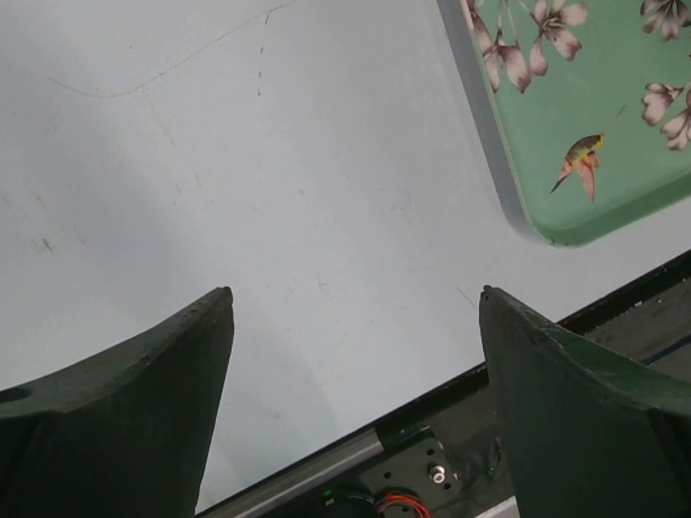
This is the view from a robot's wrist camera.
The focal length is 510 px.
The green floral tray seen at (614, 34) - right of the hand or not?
yes
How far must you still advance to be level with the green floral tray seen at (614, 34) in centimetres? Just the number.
27.3
